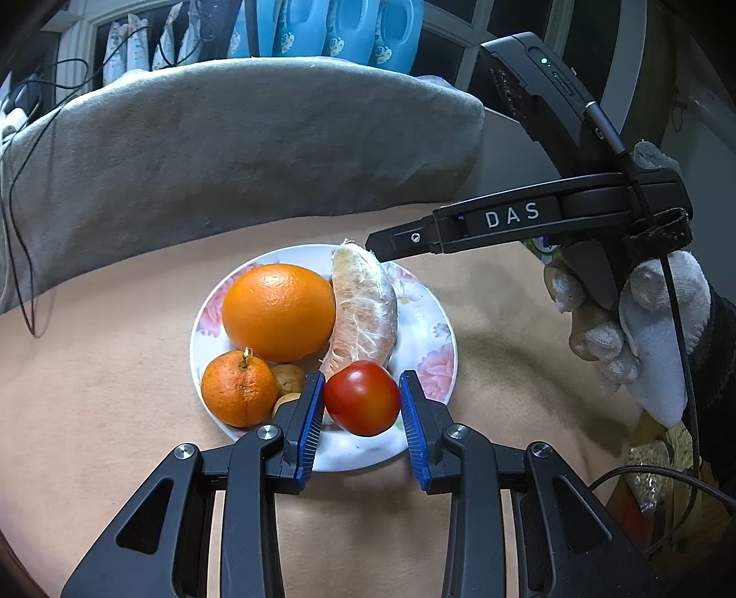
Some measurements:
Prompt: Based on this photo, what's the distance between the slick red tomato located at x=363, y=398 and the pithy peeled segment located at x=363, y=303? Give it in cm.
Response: That's roughly 6.2 cm.

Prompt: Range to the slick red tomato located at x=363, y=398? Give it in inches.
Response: 4.1 in or so.

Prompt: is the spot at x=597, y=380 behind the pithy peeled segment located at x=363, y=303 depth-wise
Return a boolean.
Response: True

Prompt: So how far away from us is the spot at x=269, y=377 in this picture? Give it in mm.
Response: Roughly 136 mm from the viewpoint.

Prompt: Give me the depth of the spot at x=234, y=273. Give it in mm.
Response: It's 204 mm away.

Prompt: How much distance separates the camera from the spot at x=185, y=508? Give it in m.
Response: 0.044 m or so.

